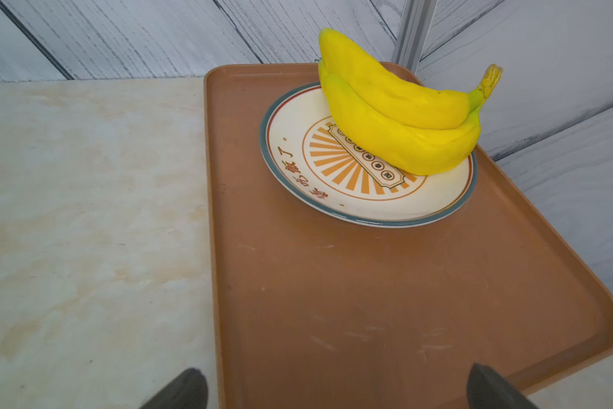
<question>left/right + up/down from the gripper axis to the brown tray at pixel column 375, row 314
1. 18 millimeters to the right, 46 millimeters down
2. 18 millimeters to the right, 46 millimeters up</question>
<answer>1</answer>
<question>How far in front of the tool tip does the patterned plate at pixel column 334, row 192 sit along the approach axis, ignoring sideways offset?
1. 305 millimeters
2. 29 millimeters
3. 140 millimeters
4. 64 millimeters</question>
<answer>3</answer>
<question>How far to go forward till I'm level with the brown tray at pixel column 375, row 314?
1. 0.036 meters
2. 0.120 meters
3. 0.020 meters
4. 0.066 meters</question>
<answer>4</answer>
